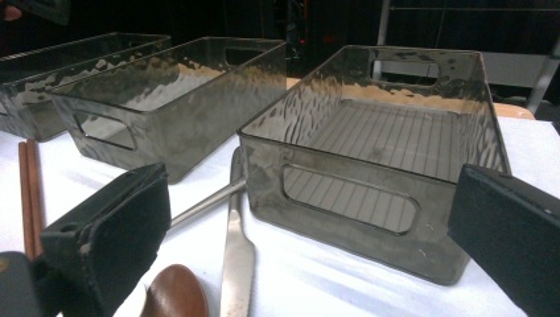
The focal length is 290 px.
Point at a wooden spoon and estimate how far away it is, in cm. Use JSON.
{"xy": [176, 299], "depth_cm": 16.0}
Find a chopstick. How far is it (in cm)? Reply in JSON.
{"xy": [29, 181], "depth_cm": 28.3}
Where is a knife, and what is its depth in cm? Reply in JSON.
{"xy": [235, 278], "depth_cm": 18.3}
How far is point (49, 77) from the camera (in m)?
0.348
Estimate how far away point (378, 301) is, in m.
0.169
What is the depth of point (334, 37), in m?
1.778
